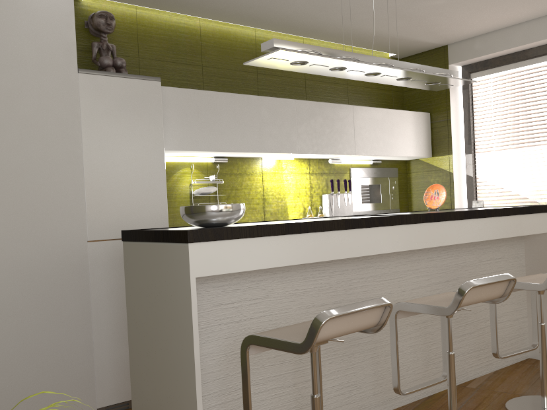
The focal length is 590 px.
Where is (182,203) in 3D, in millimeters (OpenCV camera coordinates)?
(-679, -14, 4401)

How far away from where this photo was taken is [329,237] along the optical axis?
2.83m

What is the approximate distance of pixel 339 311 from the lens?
196cm

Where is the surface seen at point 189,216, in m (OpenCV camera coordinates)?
(-0.39, 0.06, 2.71)

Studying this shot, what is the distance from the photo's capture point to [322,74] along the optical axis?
3491 mm

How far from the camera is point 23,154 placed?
10.8ft

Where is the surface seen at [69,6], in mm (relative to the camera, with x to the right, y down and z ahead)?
(-1188, -1159, 3474)

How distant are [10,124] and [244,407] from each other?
2079 mm

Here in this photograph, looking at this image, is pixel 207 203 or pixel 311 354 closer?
pixel 311 354

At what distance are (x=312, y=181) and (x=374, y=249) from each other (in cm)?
222

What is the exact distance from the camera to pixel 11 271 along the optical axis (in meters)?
3.22

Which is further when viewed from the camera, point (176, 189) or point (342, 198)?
point (342, 198)

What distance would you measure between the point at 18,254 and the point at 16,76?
98 cm

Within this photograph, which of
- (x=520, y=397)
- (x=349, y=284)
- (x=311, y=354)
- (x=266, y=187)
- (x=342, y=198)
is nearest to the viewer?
(x=311, y=354)

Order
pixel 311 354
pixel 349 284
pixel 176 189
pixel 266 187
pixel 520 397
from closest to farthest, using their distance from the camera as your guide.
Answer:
pixel 311 354
pixel 349 284
pixel 520 397
pixel 176 189
pixel 266 187

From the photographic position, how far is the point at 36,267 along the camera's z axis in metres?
3.30

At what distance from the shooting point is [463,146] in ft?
18.5

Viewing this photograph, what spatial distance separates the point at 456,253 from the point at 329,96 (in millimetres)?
2153

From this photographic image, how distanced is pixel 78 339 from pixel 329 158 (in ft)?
9.10

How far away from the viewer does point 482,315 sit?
3942 millimetres

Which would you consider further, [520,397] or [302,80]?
[302,80]

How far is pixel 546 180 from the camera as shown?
5.02 meters

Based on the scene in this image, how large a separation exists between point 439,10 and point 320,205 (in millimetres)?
1867
